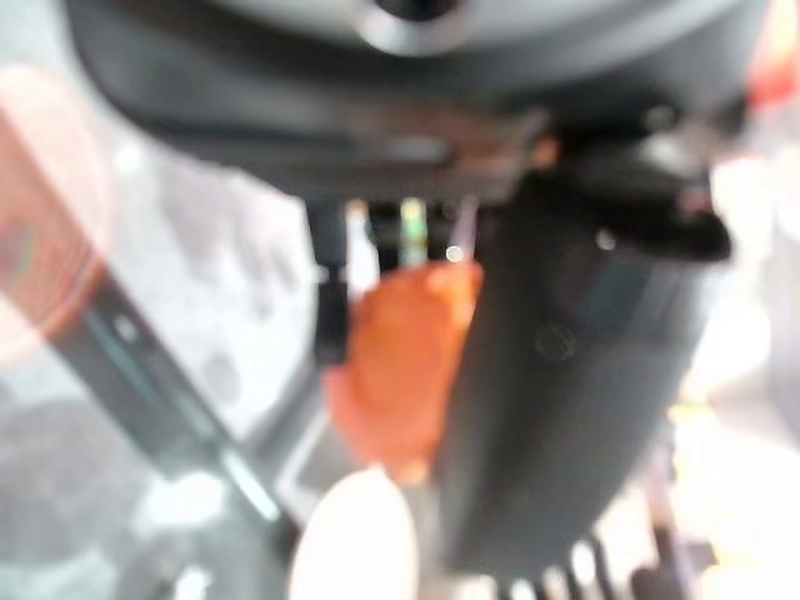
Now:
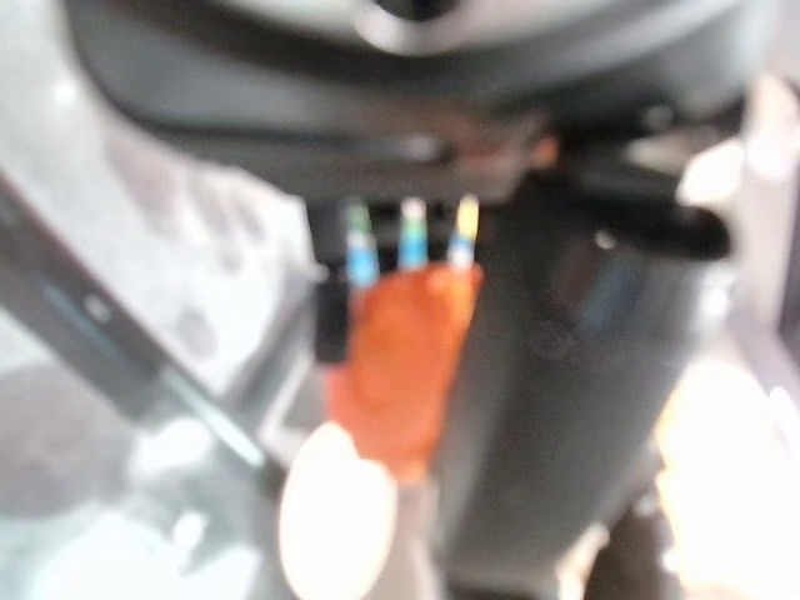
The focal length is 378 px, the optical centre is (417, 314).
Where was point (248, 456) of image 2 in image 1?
[262, 508]
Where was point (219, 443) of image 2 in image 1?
[235, 491]
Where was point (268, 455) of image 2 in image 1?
[283, 508]
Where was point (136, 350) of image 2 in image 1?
[163, 387]
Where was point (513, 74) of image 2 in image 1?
on the gripper
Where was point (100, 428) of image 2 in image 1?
[115, 468]
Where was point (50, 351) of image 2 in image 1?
[77, 383]
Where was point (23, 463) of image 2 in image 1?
[30, 501]
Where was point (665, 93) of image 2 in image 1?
on the gripper
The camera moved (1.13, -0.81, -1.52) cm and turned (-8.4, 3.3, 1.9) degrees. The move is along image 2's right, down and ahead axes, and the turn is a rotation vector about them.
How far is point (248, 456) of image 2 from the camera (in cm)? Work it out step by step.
In image 1: (262, 508)
Lens distortion: small
Without the rotation = (262, 508) rotated by (8.4, -3.3, -1.9) degrees = (252, 451)
Disparity in y = 451 − 456 = -5 px, too small to triangulate
Depth ≈ 37.0 cm
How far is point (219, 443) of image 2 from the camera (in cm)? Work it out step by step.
In image 1: (235, 491)
Lens distortion: small
Without the rotation = (235, 491) rotated by (8.4, -3.3, -1.9) degrees = (224, 437)
Disparity in y = 437 − 443 = -6 px, too small to triangulate
Depth ≈ 34.8 cm
